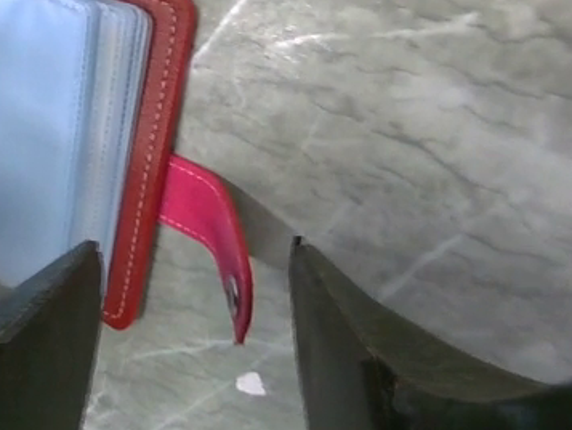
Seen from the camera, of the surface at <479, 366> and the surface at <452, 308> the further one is the surface at <452, 308>.
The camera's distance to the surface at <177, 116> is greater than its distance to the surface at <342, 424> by 0.076 m.
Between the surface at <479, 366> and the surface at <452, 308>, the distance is 0.081 m.
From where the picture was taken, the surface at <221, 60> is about 0.154 m away.
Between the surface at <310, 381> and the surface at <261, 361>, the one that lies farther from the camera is the surface at <261, 361>.
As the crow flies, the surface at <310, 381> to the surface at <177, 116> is 0.080 m.
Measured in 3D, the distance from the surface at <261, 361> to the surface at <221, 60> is 0.089 m.
